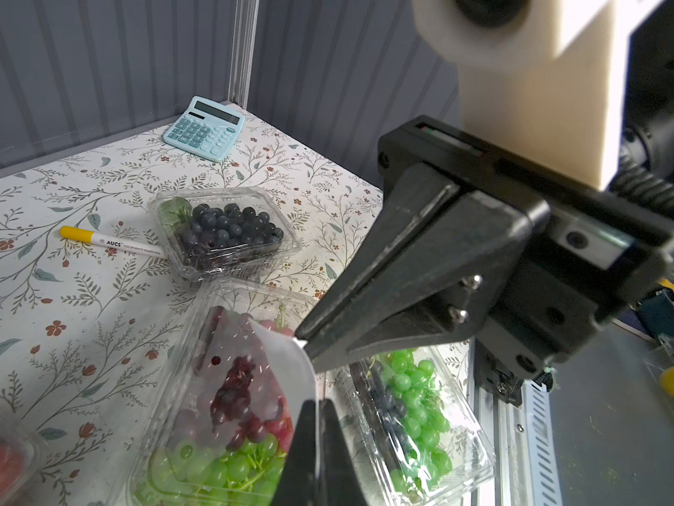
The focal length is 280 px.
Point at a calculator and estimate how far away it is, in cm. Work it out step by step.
Position in the image: (207, 127)
Edge pixels: (180, 117), (234, 141)
Span in the image = √((234 − 180)² + (141 − 117)²) = 59 px
Actual span ≈ 12.2 cm
Depth = focal length × actual span / span in the image = 280 × 12.2 / 59 = 57.9 cm
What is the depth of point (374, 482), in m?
0.301
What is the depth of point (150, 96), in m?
0.588
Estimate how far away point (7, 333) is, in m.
0.284
